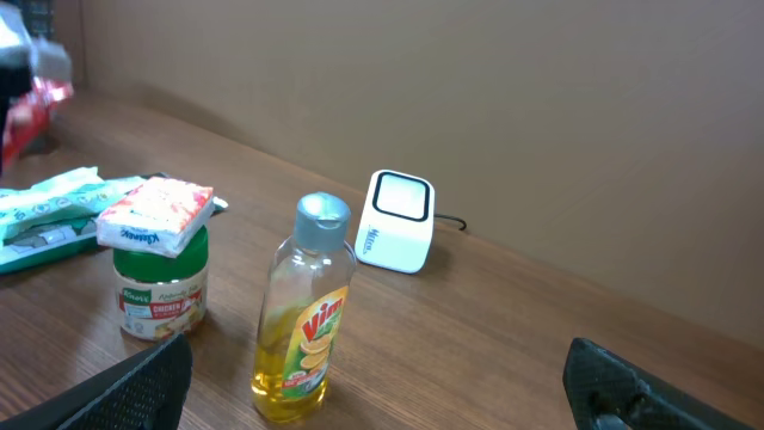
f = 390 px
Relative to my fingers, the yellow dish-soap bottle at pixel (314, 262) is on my left.
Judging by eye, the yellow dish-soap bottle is 226 millimetres from the camera.
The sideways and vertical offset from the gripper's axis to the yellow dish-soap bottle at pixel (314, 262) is 38 millimetres to the left and 48 millimetres down.
